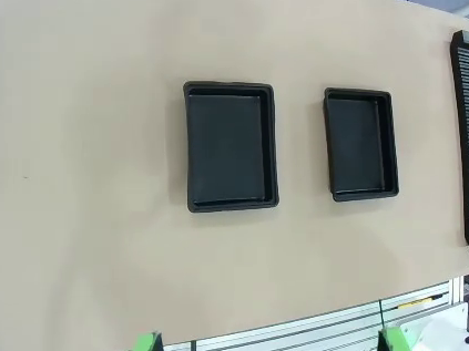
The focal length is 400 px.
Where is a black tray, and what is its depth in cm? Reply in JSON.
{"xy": [232, 175], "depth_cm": 60.7}
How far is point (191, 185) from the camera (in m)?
0.561
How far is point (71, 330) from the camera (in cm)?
53.0
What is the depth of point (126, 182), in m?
0.551
